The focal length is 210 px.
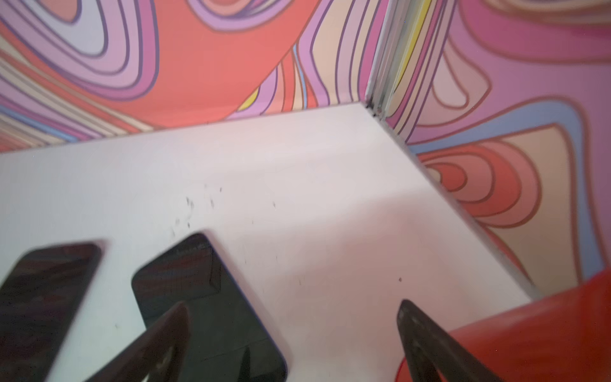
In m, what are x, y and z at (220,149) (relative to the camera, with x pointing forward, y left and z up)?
(0.313, 0.110, 0.056)

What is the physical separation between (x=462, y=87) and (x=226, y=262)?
34.3cm

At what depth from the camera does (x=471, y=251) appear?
216 mm

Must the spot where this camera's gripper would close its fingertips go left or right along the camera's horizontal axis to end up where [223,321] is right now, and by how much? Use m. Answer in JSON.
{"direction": "left", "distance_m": 0.058}

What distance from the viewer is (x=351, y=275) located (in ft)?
0.655

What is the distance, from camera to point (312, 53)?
364 millimetres

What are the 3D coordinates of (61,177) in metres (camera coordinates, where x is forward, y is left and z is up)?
(0.275, 0.302, 0.016)

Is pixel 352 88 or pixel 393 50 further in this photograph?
pixel 352 88

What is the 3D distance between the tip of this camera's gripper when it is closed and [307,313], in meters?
0.097

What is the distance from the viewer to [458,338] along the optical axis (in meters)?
0.129

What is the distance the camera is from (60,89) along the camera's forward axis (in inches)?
12.57

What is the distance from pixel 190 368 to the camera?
0.153 m

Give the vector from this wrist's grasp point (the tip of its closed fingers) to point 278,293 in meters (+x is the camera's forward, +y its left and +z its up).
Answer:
(0.094, 0.016, -0.034)

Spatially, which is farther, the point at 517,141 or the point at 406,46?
the point at 406,46

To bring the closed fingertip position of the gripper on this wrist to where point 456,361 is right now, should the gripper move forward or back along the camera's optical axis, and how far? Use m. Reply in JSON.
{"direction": "back", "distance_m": 0.033}

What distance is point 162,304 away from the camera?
179 mm

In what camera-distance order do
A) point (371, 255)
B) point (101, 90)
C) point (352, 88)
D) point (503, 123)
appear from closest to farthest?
point (371, 255), point (503, 123), point (101, 90), point (352, 88)

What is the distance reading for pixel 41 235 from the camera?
0.733 ft

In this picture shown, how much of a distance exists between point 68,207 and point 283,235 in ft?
0.819

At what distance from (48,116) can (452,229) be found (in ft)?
1.938

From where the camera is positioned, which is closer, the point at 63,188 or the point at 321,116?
the point at 63,188

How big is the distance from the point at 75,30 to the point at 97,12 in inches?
1.49

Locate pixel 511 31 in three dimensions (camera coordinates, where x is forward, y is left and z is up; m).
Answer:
(0.213, -0.217, 0.148)

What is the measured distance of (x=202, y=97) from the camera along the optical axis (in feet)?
1.220

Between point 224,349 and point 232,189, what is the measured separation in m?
0.155

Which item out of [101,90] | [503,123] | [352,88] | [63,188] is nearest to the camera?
[503,123]

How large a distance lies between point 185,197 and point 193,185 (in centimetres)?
1.9
